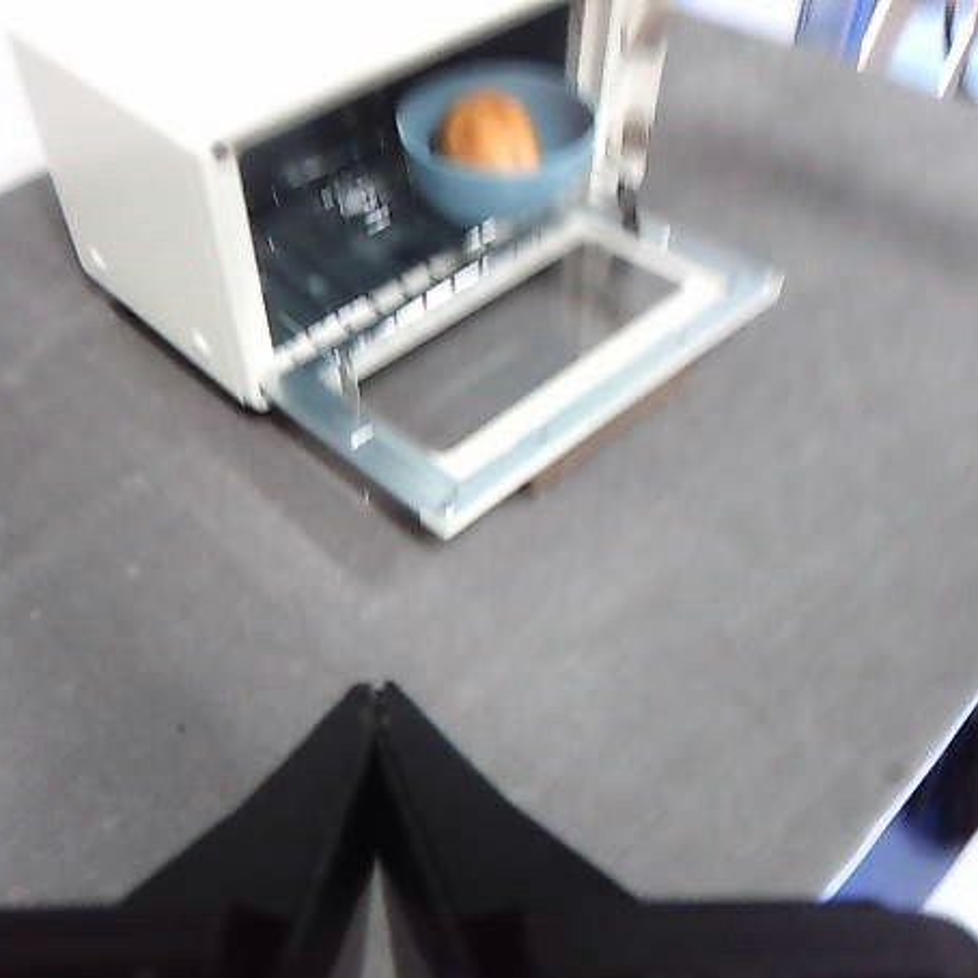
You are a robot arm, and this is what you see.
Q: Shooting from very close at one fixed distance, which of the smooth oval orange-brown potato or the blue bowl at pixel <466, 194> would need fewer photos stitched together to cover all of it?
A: The smooth oval orange-brown potato.
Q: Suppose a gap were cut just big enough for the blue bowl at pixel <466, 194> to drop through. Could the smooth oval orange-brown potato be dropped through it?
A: Yes.
